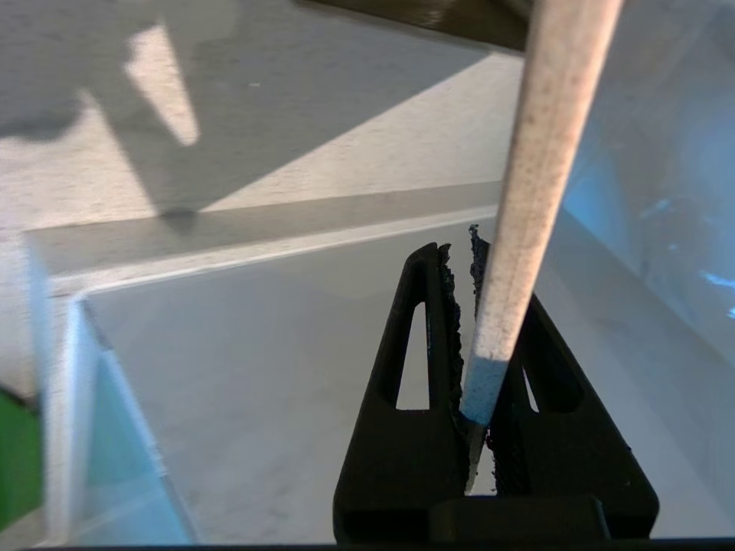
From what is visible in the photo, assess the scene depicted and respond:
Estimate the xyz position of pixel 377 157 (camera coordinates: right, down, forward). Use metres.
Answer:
(0.010, -0.112, 0.470)

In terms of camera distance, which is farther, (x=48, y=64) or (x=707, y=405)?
(x=707, y=405)

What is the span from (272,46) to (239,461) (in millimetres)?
265

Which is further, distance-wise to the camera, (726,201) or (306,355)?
(726,201)

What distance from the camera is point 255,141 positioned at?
1.261ft

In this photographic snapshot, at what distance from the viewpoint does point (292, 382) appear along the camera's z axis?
0.352m

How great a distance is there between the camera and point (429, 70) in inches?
16.68

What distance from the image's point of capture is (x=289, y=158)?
0.414m

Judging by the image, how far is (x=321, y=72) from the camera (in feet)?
1.215

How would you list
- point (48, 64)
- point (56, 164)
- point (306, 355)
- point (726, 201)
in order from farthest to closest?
point (726, 201)
point (306, 355)
point (56, 164)
point (48, 64)

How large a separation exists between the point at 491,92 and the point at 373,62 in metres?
0.154

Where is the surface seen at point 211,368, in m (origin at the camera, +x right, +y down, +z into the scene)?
(-0.103, 0.062, 0.340)

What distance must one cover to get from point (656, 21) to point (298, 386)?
58.2 centimetres

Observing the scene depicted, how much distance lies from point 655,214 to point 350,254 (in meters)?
0.421

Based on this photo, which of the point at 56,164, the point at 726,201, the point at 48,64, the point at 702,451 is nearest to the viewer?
the point at 48,64

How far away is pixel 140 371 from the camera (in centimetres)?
32.2

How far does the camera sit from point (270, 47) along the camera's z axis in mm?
336

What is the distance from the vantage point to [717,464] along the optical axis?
0.431 m

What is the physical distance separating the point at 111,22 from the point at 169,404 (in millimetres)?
216

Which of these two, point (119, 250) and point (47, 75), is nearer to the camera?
point (47, 75)

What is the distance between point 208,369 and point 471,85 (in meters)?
0.340

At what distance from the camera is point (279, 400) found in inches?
13.29

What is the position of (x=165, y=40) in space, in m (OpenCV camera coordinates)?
(-0.118, -0.138, 0.300)
